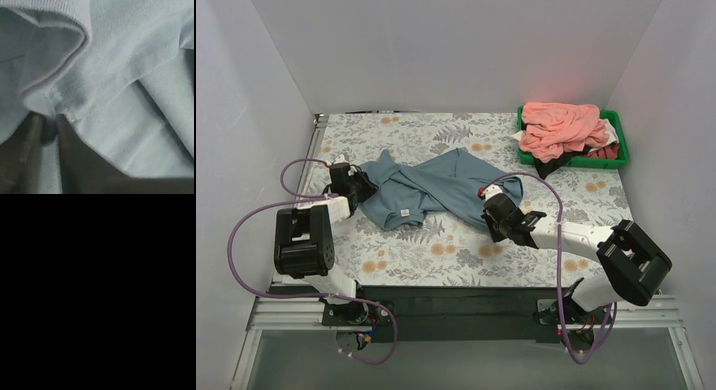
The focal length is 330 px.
Input: Of the spot at <189, 104> and the spot at <91, 87>, which has the smaller depth?
Output: spot at <91, 87>
Input: What's the depth to the spot at <90, 101>? (in cm)
Output: 15.3
Input: How far is the spot at <91, 87> away from the spot at <189, 104>? (in cm)
Output: 8.4
Input: Report the depth value at the spot at <191, 60>. (in cm)
Output: 20.4
Input: depth from camera for the spot at <148, 168>
(in cm)
Output: 21.6
Input: I'd like to know how much farther the spot at <183, 94> is than the spot at <166, 38> from where the camera is. (in cm)
Output: 3.8
Input: Next, the distance between the spot at <183, 94> and the spot at <191, 60>. (in cm)
Output: 2.1
